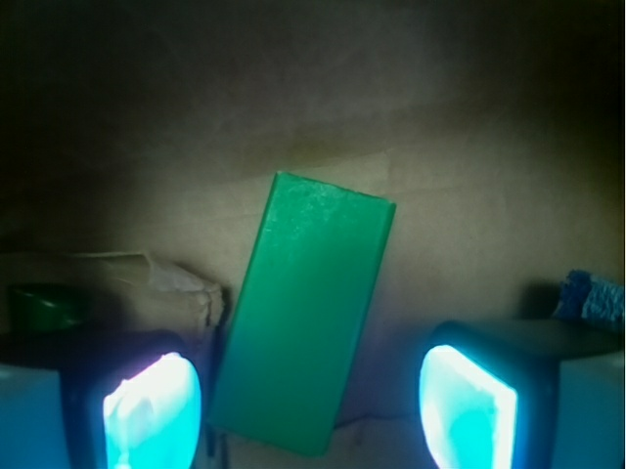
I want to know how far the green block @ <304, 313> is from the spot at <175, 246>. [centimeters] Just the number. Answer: 4
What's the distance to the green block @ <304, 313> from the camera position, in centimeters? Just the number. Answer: 7
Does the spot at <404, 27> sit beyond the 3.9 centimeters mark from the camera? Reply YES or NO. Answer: YES
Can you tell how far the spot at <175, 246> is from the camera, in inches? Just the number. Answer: 3
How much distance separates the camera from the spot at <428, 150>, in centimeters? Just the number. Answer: 8
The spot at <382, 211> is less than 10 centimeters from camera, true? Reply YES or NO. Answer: YES
